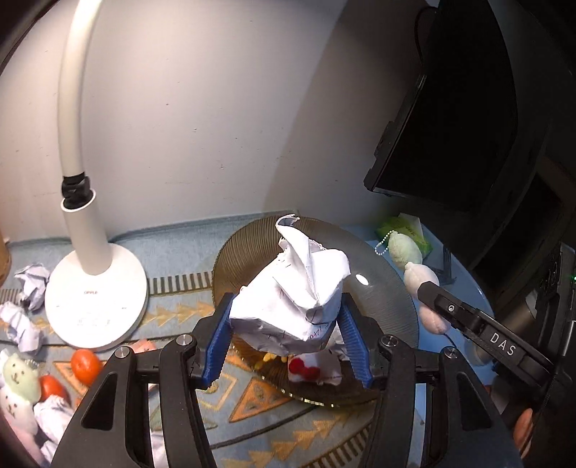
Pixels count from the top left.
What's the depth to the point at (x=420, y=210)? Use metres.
I'd say 0.547 m.
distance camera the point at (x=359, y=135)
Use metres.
Roughly 0.350 m.
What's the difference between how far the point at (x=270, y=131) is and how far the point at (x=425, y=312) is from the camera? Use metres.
About 0.131 m.
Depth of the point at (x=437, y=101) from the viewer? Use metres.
Depth: 0.211 m.
